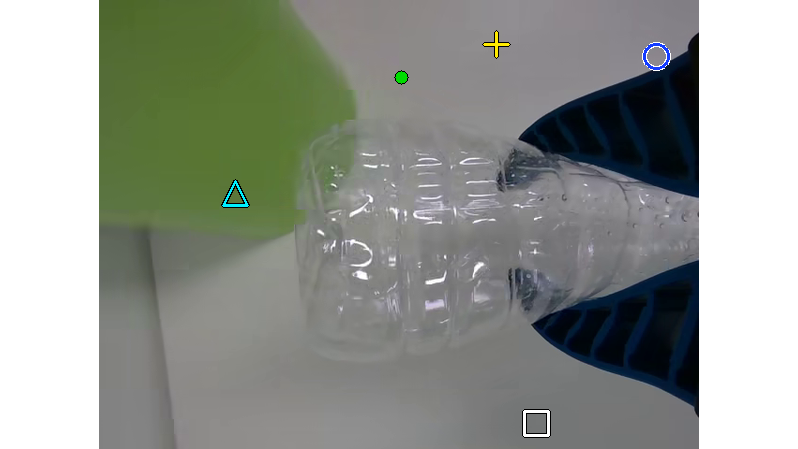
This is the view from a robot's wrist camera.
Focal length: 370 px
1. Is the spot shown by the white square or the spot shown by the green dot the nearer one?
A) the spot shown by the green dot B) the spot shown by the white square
B)
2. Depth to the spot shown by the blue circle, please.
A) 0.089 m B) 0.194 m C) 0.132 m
B)
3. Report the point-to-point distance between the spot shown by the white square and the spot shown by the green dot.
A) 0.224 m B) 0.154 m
A)
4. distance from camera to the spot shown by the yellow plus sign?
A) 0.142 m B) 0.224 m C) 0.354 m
B)
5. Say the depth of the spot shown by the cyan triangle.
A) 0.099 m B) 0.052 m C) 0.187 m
C)
